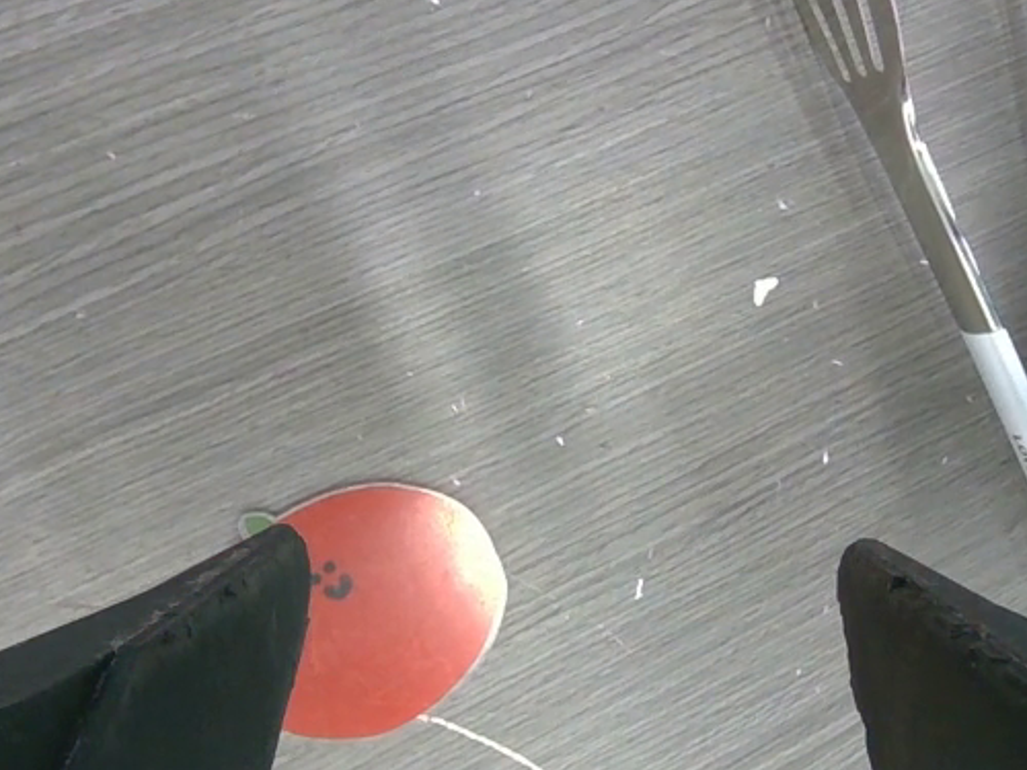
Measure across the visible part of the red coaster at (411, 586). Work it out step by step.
Physical size: about 7.8 cm
Edges: (392, 483), (396, 727)
Size in the image = sqrt((396 - 392)^2 + (727 - 483)^2) = 244 px
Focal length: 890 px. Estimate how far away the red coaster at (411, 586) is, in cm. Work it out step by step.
Distance from the camera = focal length * physical size / size in the image = 890 * 7.8 / 244 = 28.5 cm
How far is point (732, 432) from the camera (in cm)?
29.5
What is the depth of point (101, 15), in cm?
22.4
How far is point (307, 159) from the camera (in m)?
0.244
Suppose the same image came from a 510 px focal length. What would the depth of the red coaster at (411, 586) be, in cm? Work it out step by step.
Distance from the camera = focal length * physical size / size in the image = 510 * 7.8 / 244 = 16.3 cm
